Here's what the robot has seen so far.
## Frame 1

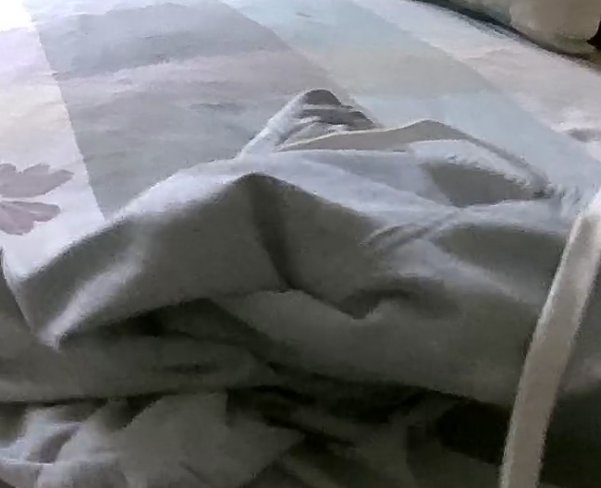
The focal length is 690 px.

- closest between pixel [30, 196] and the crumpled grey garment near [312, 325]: The crumpled grey garment near [312, 325]
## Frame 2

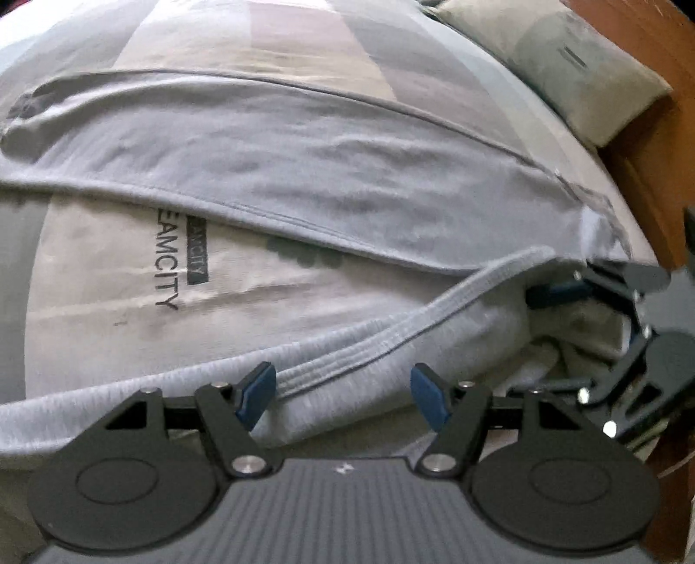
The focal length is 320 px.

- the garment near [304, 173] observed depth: 0.241 metres
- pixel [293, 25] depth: 0.370 metres
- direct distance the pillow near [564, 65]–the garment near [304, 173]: 0.815 metres
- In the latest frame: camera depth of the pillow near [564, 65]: 0.521 metres
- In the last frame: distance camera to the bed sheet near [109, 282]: 0.161 metres
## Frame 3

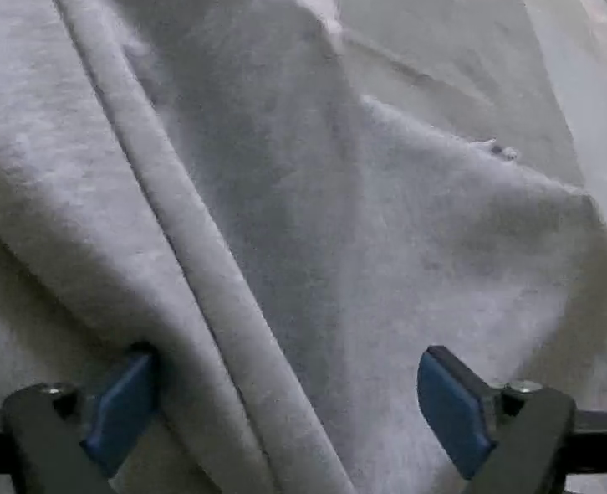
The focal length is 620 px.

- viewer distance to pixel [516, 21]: 0.465 metres
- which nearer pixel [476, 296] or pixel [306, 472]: Pixel [306, 472]
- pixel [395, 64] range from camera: 0.317 metres
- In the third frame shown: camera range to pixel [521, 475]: 0.077 metres
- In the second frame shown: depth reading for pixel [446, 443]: 0.067 metres
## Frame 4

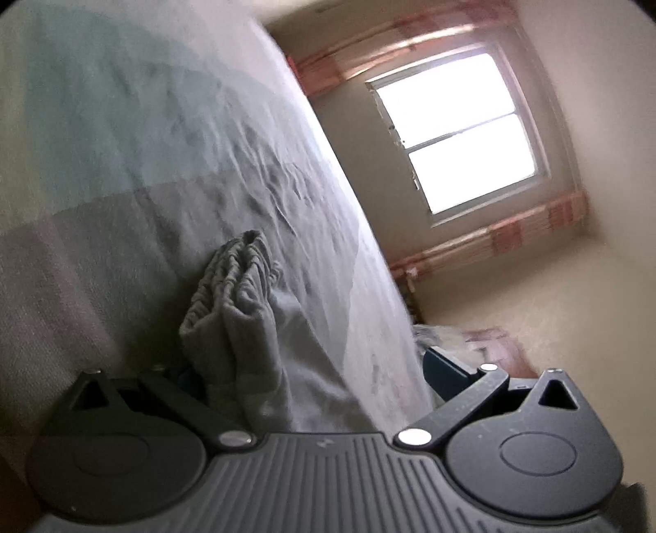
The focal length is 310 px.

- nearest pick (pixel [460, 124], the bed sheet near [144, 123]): The bed sheet near [144, 123]
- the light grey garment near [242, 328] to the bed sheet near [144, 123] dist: 0.130 metres
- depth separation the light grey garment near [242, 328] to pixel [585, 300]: 1.654 metres
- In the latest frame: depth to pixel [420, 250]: 2.790 metres
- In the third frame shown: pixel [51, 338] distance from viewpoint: 0.151 metres
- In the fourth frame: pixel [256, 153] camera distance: 0.288 metres
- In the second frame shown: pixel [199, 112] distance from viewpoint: 0.235 metres
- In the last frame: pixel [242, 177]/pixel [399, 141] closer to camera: Pixel [242, 177]
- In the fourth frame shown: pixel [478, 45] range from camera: 1.982 metres
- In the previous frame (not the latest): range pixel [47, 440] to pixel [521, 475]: 0.067 metres
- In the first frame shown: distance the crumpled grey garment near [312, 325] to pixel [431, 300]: 0.034 metres
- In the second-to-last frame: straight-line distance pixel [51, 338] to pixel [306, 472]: 0.076 metres
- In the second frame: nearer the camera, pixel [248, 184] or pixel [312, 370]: Pixel [312, 370]
